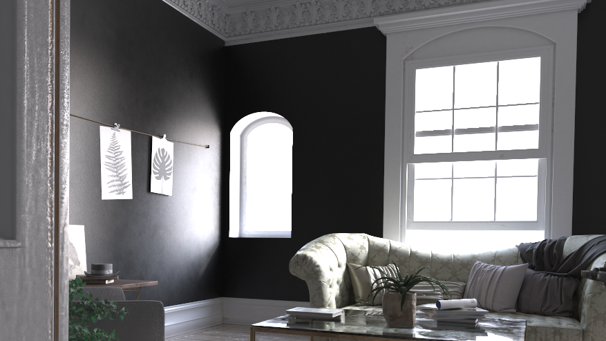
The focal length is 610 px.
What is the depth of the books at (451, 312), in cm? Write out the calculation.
Edges: (424, 312), (488, 311)
Physical size ≈ 39.5 cm
Size in the image = √((488 - 424)² + (312 - 311)²) = 64 px
Distance from the camera = focal length · physical size / size in the image = 610 · 39.5 / 64 = 376.5 cm
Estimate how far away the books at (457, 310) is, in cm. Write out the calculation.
Edges: (432, 311), (488, 311)
Physical size ≈ 34.4 cm
Size in the image = 488 - 432 = 56 px
Distance from the camera = focal length · physical size / size in the image = 610 · 34.4 / 56 = 374.7 cm
